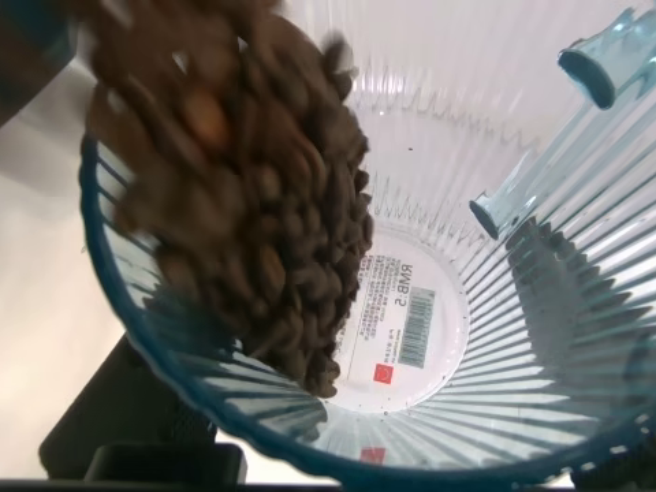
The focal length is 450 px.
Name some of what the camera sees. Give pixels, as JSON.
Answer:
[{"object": "ribbed blue-grey cup", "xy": [566, 246]}]

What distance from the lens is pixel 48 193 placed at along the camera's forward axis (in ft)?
0.701

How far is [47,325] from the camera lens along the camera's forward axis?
9.83 inches

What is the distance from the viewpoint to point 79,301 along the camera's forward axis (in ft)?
0.904

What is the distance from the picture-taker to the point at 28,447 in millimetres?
272

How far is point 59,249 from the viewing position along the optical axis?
23.7cm

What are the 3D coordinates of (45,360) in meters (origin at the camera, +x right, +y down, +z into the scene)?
(-0.163, 0.066, 0.260)

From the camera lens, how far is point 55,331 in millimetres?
260

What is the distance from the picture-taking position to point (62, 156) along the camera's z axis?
21.4cm

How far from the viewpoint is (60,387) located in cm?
28.7

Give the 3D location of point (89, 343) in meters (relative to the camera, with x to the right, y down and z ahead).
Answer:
(-0.162, 0.067, 0.305)
